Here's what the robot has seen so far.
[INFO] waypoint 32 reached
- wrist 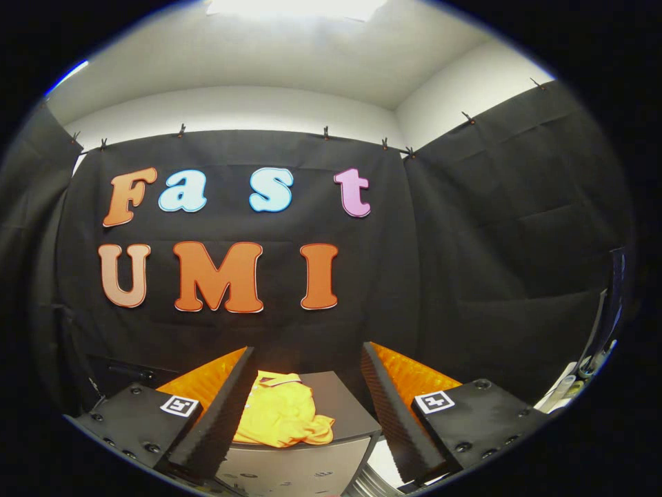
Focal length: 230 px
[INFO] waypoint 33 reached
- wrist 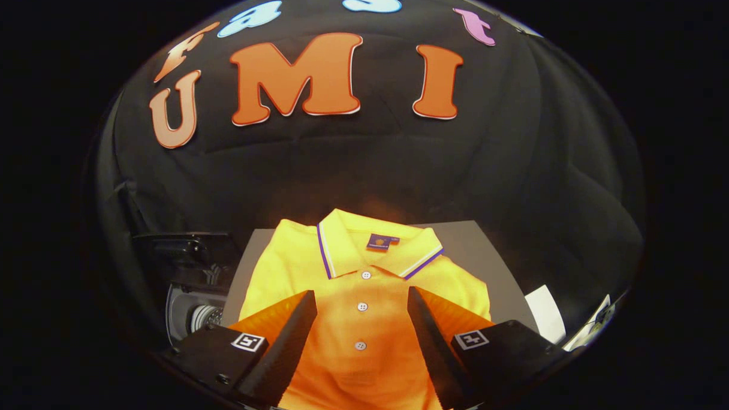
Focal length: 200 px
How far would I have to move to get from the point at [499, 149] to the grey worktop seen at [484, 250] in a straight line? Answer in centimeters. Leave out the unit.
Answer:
63.2
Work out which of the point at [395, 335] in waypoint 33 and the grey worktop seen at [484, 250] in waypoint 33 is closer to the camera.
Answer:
point at [395, 335] in waypoint 33
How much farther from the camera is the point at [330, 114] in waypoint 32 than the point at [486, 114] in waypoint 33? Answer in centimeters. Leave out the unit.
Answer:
97.7
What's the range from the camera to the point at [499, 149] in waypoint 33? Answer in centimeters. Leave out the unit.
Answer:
64.8
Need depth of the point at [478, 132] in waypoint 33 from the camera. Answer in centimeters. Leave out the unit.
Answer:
60.0
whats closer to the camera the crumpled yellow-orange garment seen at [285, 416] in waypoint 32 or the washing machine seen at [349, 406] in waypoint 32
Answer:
crumpled yellow-orange garment
